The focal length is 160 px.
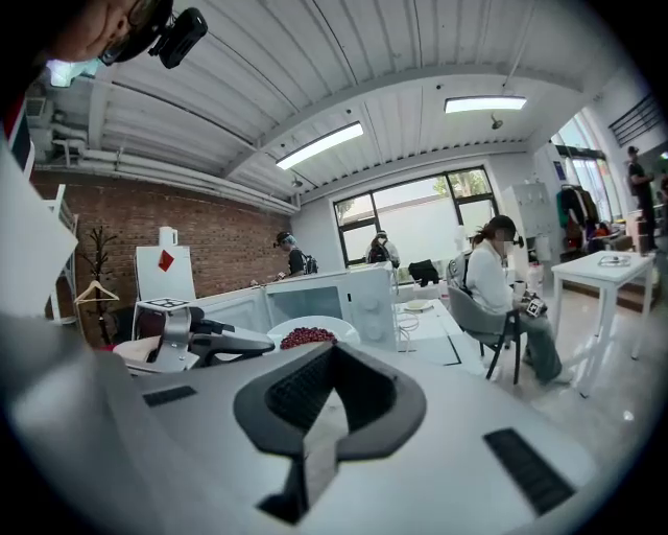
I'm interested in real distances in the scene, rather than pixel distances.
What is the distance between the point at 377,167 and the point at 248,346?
10.063 ft

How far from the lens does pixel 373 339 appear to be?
0.309 meters

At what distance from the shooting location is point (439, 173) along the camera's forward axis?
7.524 ft

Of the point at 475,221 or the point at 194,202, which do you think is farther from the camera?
the point at 475,221

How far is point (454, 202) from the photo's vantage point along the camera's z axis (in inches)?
88.02

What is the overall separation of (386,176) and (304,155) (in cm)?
161.8

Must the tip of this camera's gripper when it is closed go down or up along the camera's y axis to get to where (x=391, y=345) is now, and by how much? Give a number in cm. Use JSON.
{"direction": "down", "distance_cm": 11.5}

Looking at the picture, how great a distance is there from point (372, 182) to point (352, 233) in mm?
1049

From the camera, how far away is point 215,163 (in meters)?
1.666

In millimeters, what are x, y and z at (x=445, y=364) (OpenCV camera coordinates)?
(235, 213, 261)

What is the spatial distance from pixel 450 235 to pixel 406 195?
1.050 meters

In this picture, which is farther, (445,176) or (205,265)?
(445,176)

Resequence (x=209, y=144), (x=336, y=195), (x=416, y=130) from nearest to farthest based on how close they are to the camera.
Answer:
(x=209, y=144) → (x=416, y=130) → (x=336, y=195)

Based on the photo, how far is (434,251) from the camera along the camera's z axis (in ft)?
8.161

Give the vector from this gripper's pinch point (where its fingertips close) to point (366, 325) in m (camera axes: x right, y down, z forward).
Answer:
(0.075, 0.077, 0.209)

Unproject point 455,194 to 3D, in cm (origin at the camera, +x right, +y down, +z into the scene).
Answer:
(209.7, -119.4, 221.1)

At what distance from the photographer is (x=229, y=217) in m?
2.127

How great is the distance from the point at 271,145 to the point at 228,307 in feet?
6.133

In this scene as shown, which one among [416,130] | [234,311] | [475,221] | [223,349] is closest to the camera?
[223,349]

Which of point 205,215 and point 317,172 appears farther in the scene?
point 317,172

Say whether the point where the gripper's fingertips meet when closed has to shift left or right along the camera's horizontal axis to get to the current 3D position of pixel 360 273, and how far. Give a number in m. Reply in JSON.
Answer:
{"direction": "right", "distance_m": 0.061}

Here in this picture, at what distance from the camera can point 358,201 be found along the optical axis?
3002 millimetres

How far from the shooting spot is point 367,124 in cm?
153.8

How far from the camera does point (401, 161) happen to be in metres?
2.301

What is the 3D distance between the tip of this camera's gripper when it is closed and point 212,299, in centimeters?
37.6

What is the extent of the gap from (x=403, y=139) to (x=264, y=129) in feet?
6.078

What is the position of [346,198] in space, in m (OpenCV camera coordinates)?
(0.236, -1.353, 3.099)
